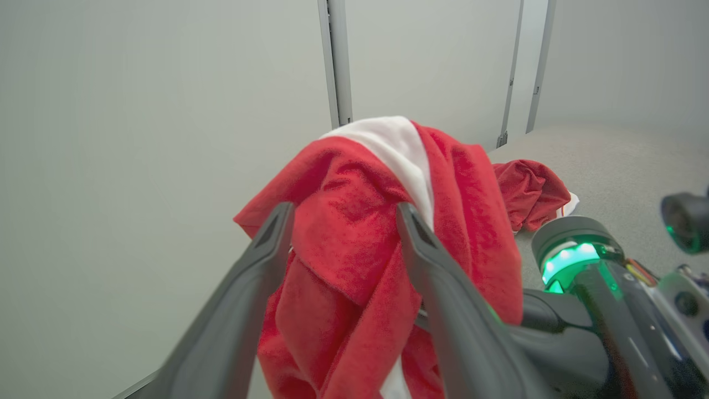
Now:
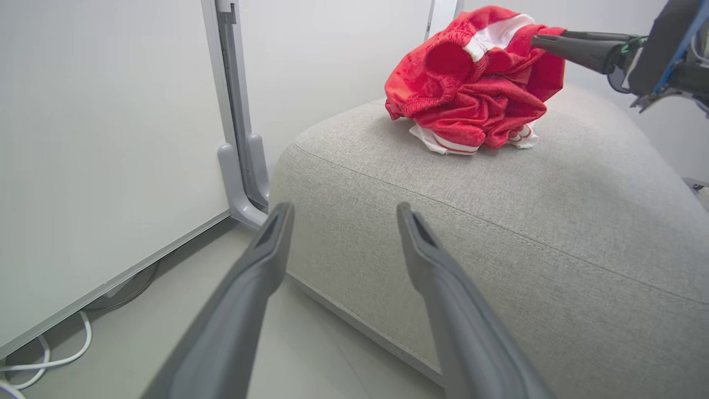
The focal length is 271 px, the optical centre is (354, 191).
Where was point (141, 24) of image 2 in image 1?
[300, 142]
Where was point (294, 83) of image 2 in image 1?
hidden
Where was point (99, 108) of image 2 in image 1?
hidden
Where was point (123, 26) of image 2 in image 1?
[292, 146]
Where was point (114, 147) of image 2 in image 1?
hidden
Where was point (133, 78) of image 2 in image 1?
hidden
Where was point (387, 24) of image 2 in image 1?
[468, 93]
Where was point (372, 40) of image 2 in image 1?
[454, 109]
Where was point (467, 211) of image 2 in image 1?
hidden
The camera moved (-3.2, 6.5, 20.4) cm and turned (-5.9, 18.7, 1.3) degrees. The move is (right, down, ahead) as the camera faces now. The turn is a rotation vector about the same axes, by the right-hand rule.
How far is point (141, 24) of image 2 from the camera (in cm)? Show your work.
Same point in image 1: (300, 142)
Lens distortion: too large to triangulate
Depth by eye: about 38.7 cm
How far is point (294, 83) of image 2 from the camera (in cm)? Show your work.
Same point in image 1: hidden, so can't triangulate
Depth by eye: about 70.0 cm
